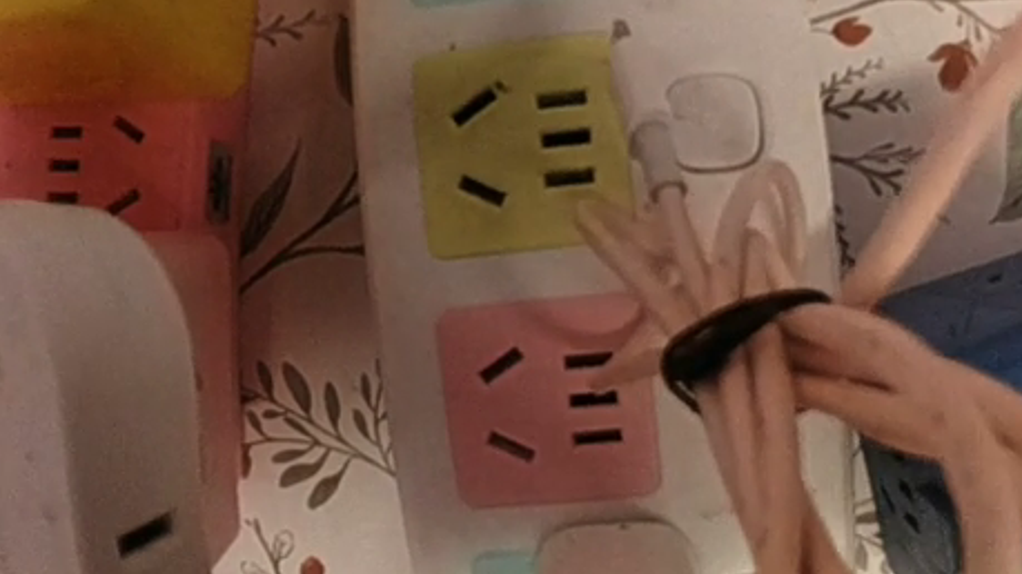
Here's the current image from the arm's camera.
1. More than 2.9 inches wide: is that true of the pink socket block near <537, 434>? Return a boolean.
False
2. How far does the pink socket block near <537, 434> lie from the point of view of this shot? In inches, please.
Approx. 4.8 inches.
